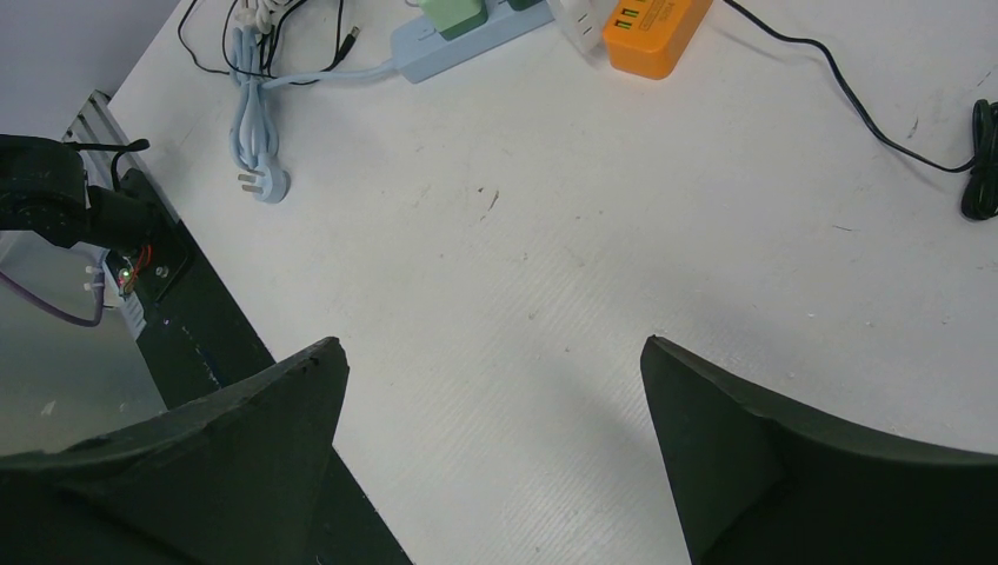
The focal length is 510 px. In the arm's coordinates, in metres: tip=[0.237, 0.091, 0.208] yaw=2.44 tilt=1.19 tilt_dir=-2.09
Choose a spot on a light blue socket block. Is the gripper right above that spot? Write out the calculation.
Light blue socket block: at (424, 53)
Going straight down, the gripper lands at: (624, 390)
Error right in the picture ≈ -0.141 m
Error up in the picture ≈ 0.277 m
Picture right, in the arm's axes = (cos(yaw), sin(yaw)) = (cos(2.44), sin(2.44)) = (-0.764, 0.645)
Picture up, in the arm's axes = (-sin(yaw), cos(yaw)) = (-0.645, -0.764)
Move = error right · picture right + error up · picture up = -0.141 · (-0.764, 0.645) + 0.277 · (-0.645, -0.764) = (-0.071, -0.303) m
New position = tip + move = (0.237, 0.091) + (-0.071, -0.303) = (0.166, -0.212) m
Length of the move = √((-0.071)² + (-0.303)²) = 0.311 m
Lined up (within 0.02 m)? 0.311 ≥ 0.02, so no
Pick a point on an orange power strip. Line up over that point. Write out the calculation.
Orange power strip: at (650, 30)
Going straight down, the gripper lands at: (624, 390)
Error right in the picture ≈ 0.038 m
Error up in the picture ≈ 0.227 m
Picture right, in the arm's axes = (cos(yaw), sin(yaw)) = (cos(2.44), sin(2.44)) = (-0.764, 0.645)
Picture up, in the arm's axes = (-sin(yaw), cos(yaw)) = (-0.645, -0.764)
Move = error right · picture right + error up · picture up = 0.038 · (-0.764, 0.645) + 0.227 · (-0.645, -0.764) = (-0.175, -0.149) m
New position = tip + move = (0.237, 0.091) + (-0.175, -0.149) = (0.062, -0.058) m
Length of the move = √((-0.175)² + (-0.149)²) = 0.230 m
Lined up before the move (within 0.02 m)? 0.230 ≥ 0.02, so no
